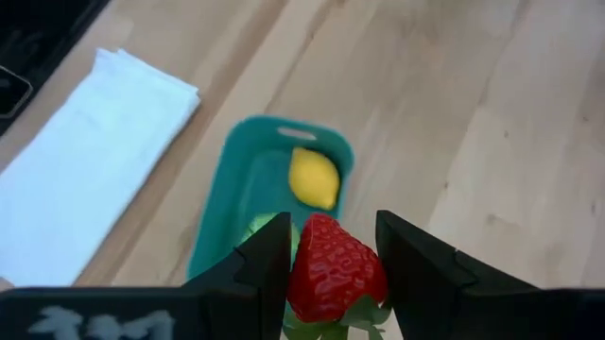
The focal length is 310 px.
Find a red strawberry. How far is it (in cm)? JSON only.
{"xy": [337, 275], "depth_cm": 8.4}
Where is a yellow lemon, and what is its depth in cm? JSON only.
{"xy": [314, 178], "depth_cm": 25.5}
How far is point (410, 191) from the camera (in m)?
0.29
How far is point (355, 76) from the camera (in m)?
0.32
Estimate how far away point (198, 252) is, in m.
0.23
